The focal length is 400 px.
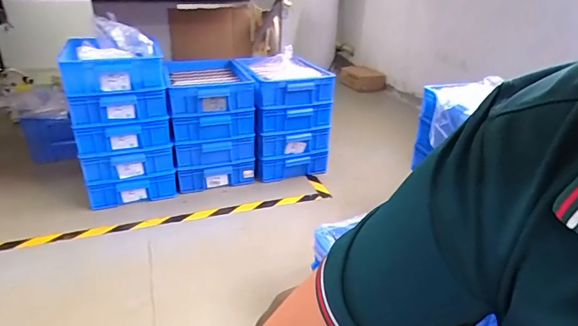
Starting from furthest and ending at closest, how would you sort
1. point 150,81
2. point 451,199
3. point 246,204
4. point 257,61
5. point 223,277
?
point 257,61, point 246,204, point 150,81, point 223,277, point 451,199

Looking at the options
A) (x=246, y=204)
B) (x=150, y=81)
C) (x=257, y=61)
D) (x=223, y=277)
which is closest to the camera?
(x=223, y=277)

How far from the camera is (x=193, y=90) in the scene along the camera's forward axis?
1.30 meters

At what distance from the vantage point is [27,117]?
1509 mm

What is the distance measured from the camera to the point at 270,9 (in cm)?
191.4

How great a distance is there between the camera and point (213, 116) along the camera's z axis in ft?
4.51

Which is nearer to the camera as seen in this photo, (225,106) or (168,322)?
(168,322)

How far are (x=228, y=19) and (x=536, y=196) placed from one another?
80.77 inches

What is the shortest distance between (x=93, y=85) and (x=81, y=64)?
6.6 cm

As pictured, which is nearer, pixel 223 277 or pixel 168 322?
pixel 168 322

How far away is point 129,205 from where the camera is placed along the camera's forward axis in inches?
54.40

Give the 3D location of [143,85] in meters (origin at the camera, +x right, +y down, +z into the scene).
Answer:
(-0.455, -0.240, 1.239)

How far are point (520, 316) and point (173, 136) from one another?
1261 millimetres

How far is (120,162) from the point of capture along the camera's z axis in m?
1.30

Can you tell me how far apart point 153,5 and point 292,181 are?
3.006ft

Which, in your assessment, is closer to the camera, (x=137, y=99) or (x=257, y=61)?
(x=137, y=99)

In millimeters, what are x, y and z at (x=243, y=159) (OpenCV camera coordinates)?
(-172, -12, 1489)

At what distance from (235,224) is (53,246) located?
1.802ft

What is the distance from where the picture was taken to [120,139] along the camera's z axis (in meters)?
1.28

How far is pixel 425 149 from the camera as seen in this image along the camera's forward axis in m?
1.35

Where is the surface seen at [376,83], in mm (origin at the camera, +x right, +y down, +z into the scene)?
(579, -524, 2633)

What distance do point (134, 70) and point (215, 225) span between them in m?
0.55

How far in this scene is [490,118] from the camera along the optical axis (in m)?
0.23
